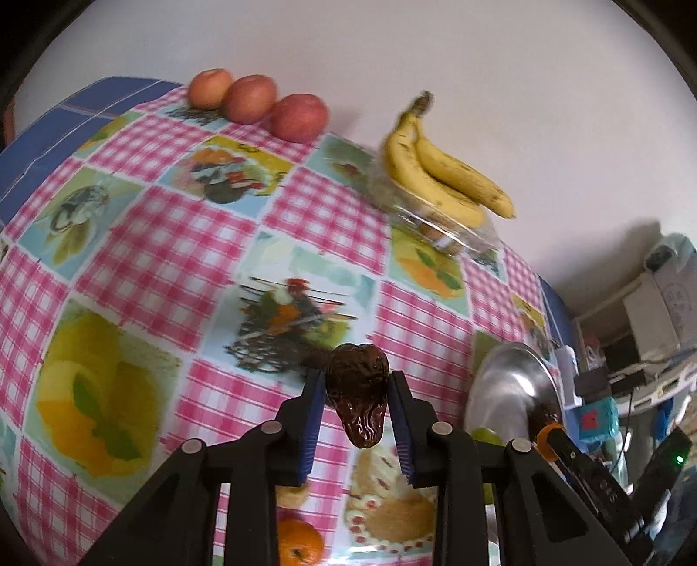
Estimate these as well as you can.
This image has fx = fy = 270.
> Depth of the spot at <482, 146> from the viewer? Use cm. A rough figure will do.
It's roughly 34 cm from the lens.
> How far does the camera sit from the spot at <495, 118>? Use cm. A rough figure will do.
It's roughly 29 cm from the lens.
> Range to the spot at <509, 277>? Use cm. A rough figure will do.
Its depth is about 41 cm.
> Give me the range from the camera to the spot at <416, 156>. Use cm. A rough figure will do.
I'd say 26 cm.
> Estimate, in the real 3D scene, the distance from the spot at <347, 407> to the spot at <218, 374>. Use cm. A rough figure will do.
Roughly 9 cm.
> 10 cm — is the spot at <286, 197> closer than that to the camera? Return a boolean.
false
